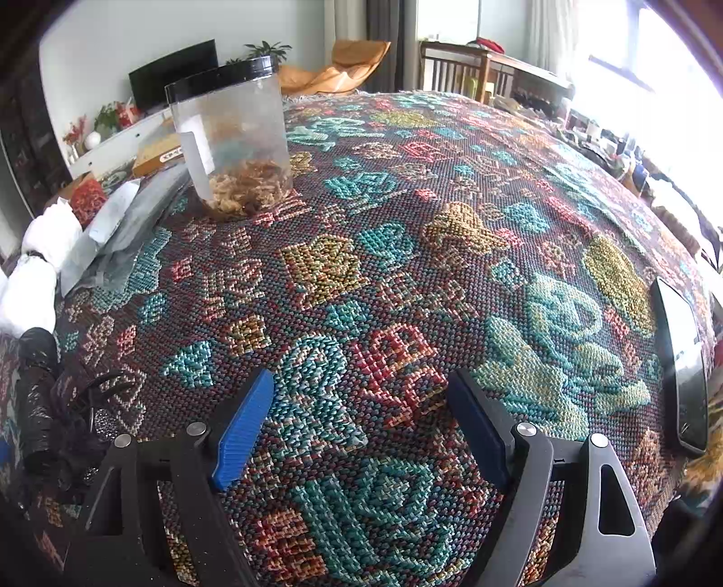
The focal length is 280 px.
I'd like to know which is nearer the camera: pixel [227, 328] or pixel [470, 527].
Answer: pixel [470, 527]
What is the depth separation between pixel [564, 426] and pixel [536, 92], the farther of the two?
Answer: 183.8 centimeters
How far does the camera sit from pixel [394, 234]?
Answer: 18.3 centimeters
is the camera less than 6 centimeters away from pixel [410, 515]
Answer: no
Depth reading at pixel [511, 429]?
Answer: 6.9 centimeters
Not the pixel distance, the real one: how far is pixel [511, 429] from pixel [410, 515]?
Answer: 5.4 centimeters
